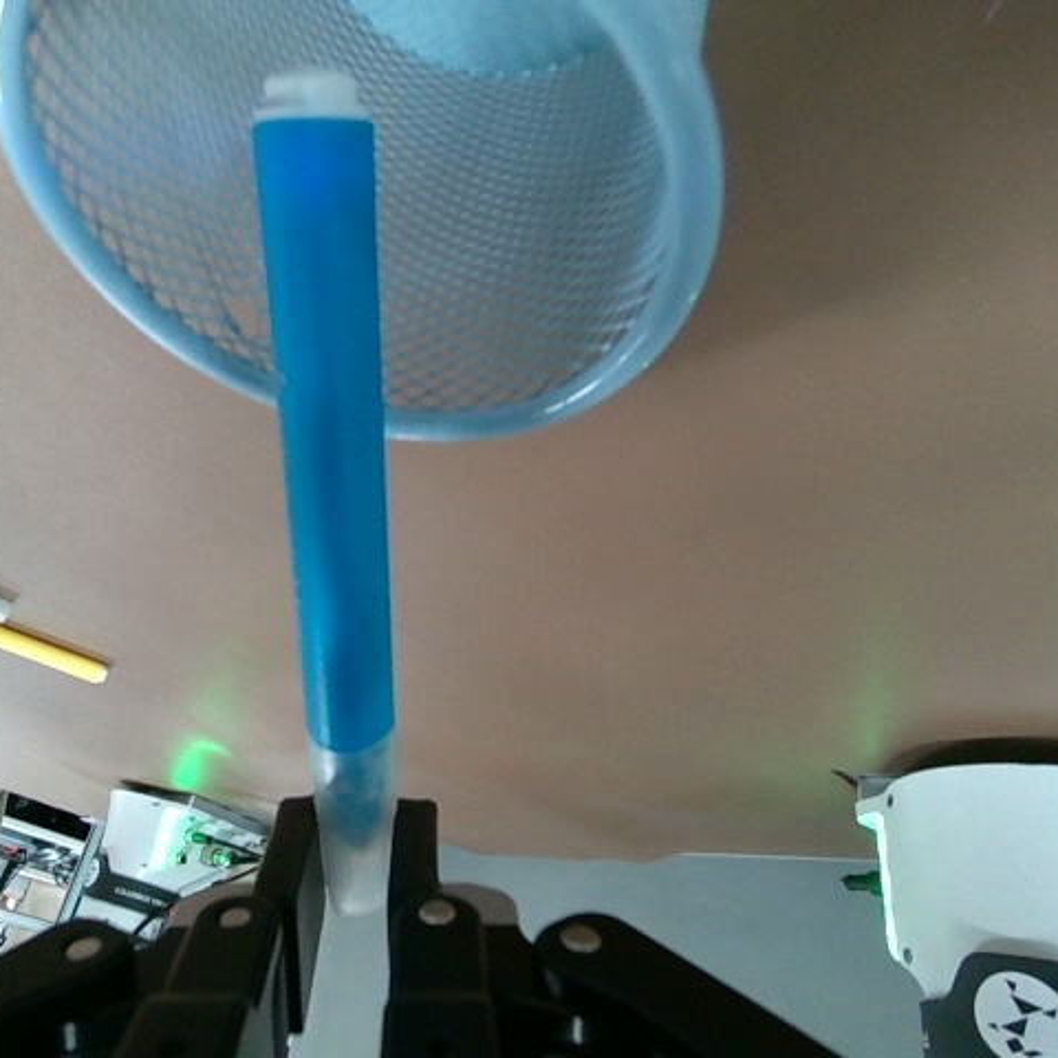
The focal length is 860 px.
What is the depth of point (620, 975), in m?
0.10
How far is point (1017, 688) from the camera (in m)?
0.36
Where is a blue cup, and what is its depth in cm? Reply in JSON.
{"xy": [629, 287], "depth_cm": 12.3}
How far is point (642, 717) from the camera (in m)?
0.50
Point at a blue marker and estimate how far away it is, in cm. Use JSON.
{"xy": [320, 419], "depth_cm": 11.0}
